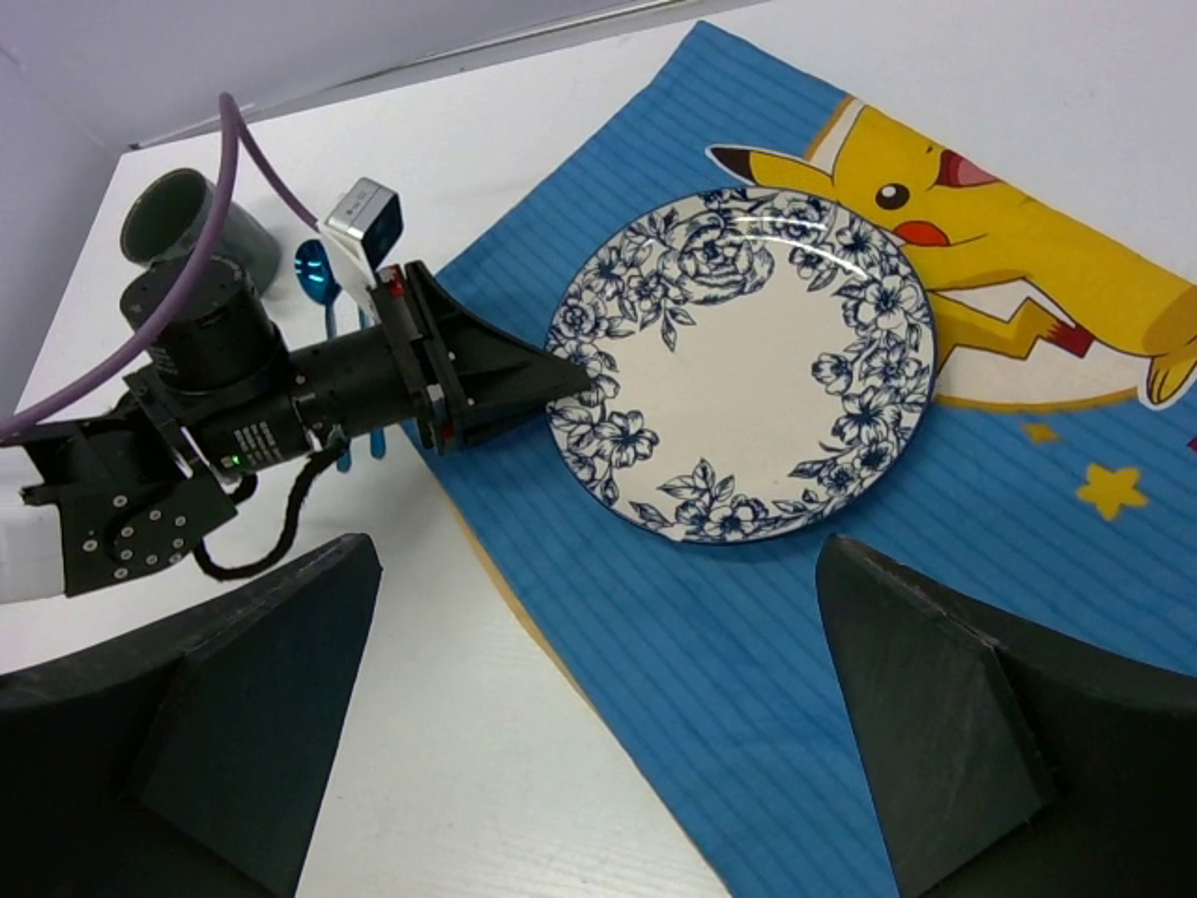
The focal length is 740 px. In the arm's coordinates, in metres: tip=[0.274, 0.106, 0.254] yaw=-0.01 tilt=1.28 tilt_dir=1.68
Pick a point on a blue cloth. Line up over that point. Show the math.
Blue cloth: at (692, 644)
Spot straight below the gripper: (786, 672)
Error right in the picture ≈ -0.047 m
Error up in the picture ≈ 0.016 m
Picture right, in the arm's axes = (cos(yaw), sin(yaw)) = (cos(-0.01), sin(-0.01)) = (1.000, -0.010)
Picture up, in the arm's axes = (-sin(yaw), cos(yaw)) = (0.010, 1.000)
Move = error right · picture right + error up · picture up = -0.047 · (1.000, -0.010) + 0.016 · (0.010, 1.000) = (-0.047, 0.016) m
Target = tip + move = (0.274, 0.106) + (-0.047, 0.016) = (0.227, 0.122) m
Length of the move = √((-0.047)² + 0.016²) = 0.050 m
Lined up before the move (within 0.02 m)? 0.050 ≥ 0.02, so no
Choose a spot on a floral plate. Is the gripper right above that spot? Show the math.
Floral plate: at (750, 332)
Spot straight below the gripper: (786, 672)
Error right in the picture ≈ -0.001 m
Error up in the picture ≈ 0.187 m
Picture right, in the arm's axes = (cos(yaw), sin(yaw)) = (cos(-0.01), sin(-0.01)) = (1.000, -0.010)
Picture up, in the arm's axes = (-sin(yaw), cos(yaw)) = (0.010, 1.000)
Move = error right · picture right + error up · picture up = -0.001 · (1.000, -0.010) + 0.187 · (0.010, 1.000) = (0.001, 0.187) m
Target = tip + move = (0.274, 0.106) + (0.001, 0.187) = (0.275, 0.293) m
Length of the move = √(0.001² + 0.187²) = 0.187 m
Lined up (within 0.02 m)? 0.187 ≥ 0.02, so no
